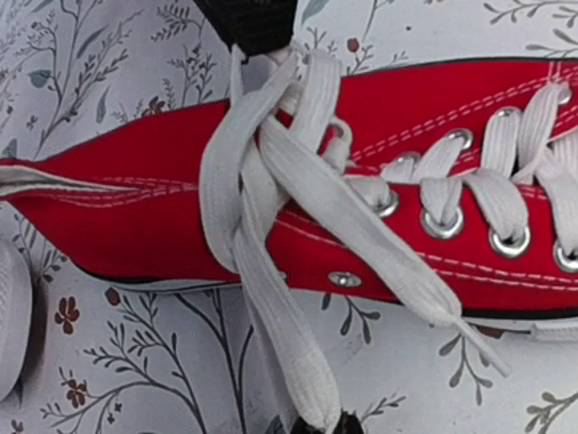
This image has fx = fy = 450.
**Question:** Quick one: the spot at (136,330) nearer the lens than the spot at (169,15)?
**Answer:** yep

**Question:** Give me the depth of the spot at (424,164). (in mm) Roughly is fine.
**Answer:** 111

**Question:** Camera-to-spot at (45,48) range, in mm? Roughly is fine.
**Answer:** 276

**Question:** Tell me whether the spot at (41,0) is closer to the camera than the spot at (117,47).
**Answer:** nope

